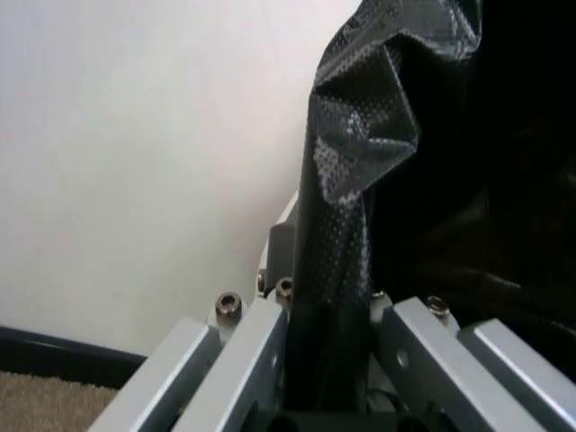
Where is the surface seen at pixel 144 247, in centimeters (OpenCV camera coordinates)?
(-17.4, 2.8, 35.7)

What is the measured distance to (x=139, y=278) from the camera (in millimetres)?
371

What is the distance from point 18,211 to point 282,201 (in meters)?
0.289

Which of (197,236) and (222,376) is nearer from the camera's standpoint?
(222,376)

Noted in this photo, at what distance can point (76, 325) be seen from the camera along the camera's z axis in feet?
1.220

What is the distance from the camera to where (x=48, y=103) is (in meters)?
0.274

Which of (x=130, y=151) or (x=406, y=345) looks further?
(x=130, y=151)

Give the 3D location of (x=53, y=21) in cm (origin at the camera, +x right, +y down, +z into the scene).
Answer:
(-20.4, -13.0, 25.4)

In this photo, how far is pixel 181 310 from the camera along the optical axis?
411mm

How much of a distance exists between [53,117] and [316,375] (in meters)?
0.320

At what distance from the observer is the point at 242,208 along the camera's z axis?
380mm

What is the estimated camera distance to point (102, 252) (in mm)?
343

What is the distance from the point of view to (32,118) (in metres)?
0.275

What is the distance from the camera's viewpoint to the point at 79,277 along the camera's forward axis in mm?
347

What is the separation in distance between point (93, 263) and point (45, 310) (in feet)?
0.251

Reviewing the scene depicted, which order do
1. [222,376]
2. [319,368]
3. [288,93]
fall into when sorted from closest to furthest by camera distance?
1. [222,376]
2. [319,368]
3. [288,93]

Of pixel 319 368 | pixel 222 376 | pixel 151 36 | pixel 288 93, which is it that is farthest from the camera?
pixel 288 93

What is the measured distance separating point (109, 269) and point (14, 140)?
13.6cm

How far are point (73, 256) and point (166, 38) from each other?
0.216 metres

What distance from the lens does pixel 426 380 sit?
0.243ft

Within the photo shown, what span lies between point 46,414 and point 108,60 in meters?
0.331

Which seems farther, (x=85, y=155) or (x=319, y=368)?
(x=85, y=155)

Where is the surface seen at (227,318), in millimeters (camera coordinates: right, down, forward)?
(-18, 24, 92)
